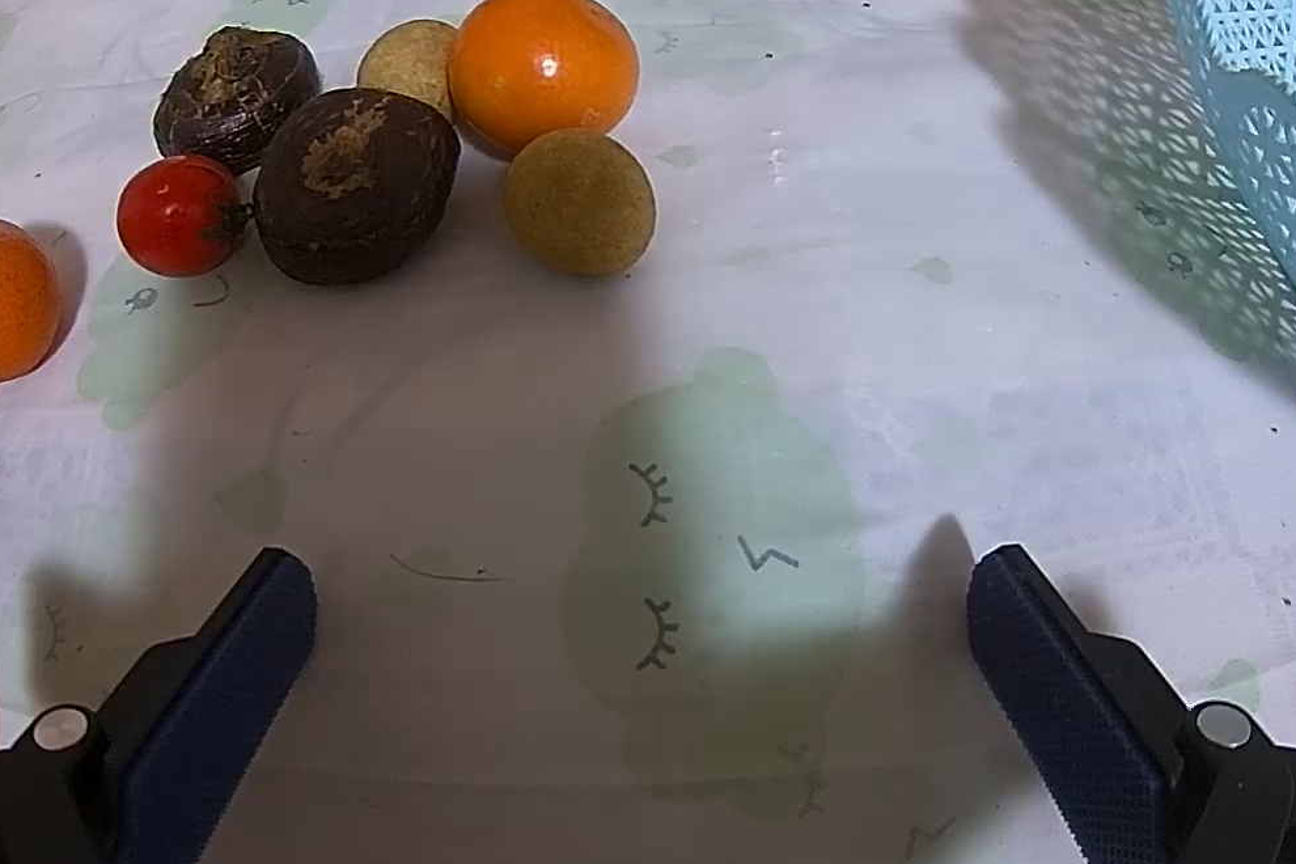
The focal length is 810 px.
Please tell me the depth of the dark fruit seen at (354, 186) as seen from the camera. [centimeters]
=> 13.8 cm
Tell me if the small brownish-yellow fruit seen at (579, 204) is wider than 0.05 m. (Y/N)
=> N
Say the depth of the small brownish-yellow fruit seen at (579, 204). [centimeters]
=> 13.8 cm
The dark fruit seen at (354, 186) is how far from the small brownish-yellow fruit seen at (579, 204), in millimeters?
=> 41 mm
